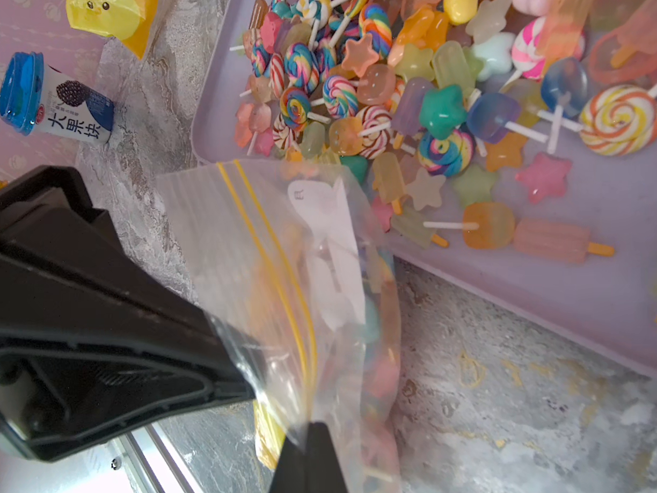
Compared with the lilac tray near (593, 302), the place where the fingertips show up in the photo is lower.
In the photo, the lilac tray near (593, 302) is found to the right of the gripper.
